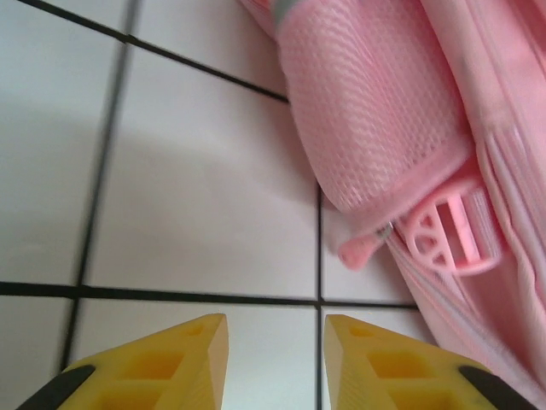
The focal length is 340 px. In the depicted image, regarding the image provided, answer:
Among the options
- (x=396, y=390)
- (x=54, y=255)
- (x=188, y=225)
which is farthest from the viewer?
(x=188, y=225)

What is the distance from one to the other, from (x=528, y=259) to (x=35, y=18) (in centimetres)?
19.7

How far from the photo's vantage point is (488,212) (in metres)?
0.123

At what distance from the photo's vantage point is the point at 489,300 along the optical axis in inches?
5.57

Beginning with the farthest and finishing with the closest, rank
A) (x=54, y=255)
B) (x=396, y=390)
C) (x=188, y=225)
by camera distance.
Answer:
(x=188, y=225) > (x=54, y=255) > (x=396, y=390)

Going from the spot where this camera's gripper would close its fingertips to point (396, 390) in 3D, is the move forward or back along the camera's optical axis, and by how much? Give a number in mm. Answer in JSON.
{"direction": "back", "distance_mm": 36}

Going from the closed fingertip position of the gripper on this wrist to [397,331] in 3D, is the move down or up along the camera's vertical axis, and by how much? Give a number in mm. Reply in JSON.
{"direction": "down", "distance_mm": 33}

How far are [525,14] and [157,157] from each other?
13.7 centimetres

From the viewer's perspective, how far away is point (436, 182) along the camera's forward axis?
0.121 meters

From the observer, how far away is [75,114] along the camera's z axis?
0.394 ft

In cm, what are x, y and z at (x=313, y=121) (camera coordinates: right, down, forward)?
(1.6, -3.1, 12.5)

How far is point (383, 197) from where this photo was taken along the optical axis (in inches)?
4.85

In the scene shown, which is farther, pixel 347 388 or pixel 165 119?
pixel 165 119

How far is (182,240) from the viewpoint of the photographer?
13.0 cm

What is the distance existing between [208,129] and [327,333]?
0.098 meters

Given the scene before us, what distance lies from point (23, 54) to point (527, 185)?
0.179 meters

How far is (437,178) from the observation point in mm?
121

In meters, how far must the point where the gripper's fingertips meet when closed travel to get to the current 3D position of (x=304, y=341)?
0.062

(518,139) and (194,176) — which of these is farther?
(194,176)

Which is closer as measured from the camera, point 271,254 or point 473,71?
point 473,71

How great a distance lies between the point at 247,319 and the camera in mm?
137

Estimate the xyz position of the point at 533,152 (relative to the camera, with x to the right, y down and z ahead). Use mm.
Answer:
(88, -18, 112)

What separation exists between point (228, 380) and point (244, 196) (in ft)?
0.241

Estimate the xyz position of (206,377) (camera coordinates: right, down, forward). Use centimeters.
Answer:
(-1.4, 3.6, 7.1)

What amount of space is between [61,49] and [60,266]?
79mm

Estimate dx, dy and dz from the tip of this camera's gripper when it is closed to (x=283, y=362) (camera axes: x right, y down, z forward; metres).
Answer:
(0.004, 0.031, 0.047)

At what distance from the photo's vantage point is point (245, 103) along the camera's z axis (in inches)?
6.30
